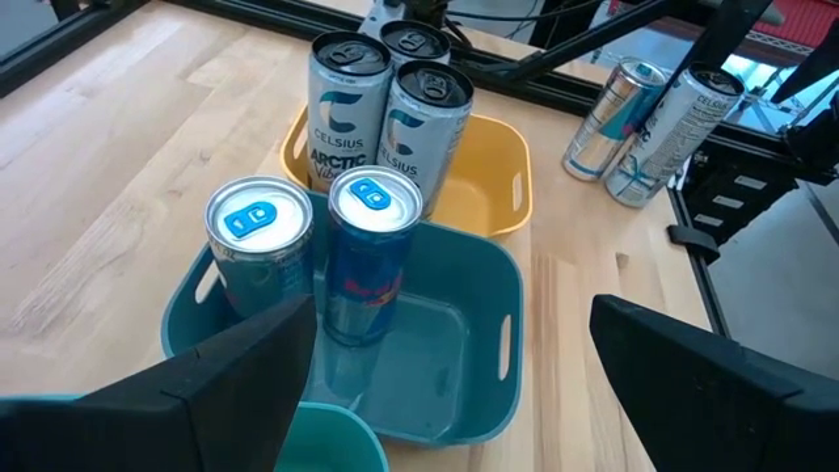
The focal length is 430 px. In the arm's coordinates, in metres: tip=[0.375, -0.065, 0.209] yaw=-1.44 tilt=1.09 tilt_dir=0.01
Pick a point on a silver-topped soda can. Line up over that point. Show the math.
Silver-topped soda can: pixel (257, 215)
Where the gripper would land: (388, 453)
Offset right in the picture ≈ -0.080 m
Offset up in the picture ≈ 0.093 m
Picture right, in the arm's axes = (cos(yaw), sin(yaw)) = (cos(-1.44), sin(-1.44)) = (0.130, -0.991)
Picture up, in the arm's axes = (-sin(yaw), cos(yaw)) = (0.991, 0.130)
Move = offset right × picture right + offset up × picture up = -0.080 × (0.130, -0.991) + 0.093 × (0.991, 0.130) = (0.082, 0.091) m
Goal = tip + move = (0.375, -0.065) + (0.082, 0.091) = (0.457, 0.026) m
Length of the move = √(0.082² + 0.091²) = 0.122 m
Lined up to begin with (within 0.02 m)? 0.122 ≥ 0.02, so no
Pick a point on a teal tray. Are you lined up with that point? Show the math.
Teal tray: pixel (429, 384)
Where the gripper would land: (388, 453)
Offset right in the picture ≈ 0.039 m
Offset up in the picture ≈ 0.071 m
Picture right, in the arm's axes = (cos(yaw), sin(yaw)) = (cos(-1.44), sin(-1.44)) = (0.130, -0.991)
Picture up, in the arm's axes = (-sin(yaw), cos(yaw)) = (0.991, 0.130)
Move = offset right × picture right + offset up × picture up = 0.039 × (0.130, -0.991) + 0.071 × (0.991, 0.130) = (0.075, -0.029) m
Goal = tip + move = (0.375, -0.065) + (0.075, -0.029) = (0.450, -0.094) m
Length of the move = √(0.075² + (-0.029)²) = 0.080 m
Lined up (within 0.02 m)? 0.080 ≥ 0.02, so no
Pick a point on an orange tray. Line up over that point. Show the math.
Orange tray: pixel (485, 203)
Where the gripper would land: (388, 453)
Offset right in the picture ≈ 0.098 m
Offset up in the picture ≈ 0.262 m
Picture right, in the arm's axes = (cos(yaw), sin(yaw)) = (cos(-1.44), sin(-1.44)) = (0.130, -0.991)
Picture up, in the arm's axes = (-sin(yaw), cos(yaw)) = (0.991, 0.130)
Move = offset right × picture right + offset up × picture up = 0.098 × (0.130, -0.991) + 0.262 × (0.991, 0.130) = (0.272, -0.063) m
Goal = tip + move = (0.375, -0.065) + (0.272, -0.063) = (0.647, -0.128) m
Length of the move = √(0.272² + (-0.063)²) = 0.279 m
Lined up to begin with (within 0.02 m)? 0.279 ≥ 0.02, so no
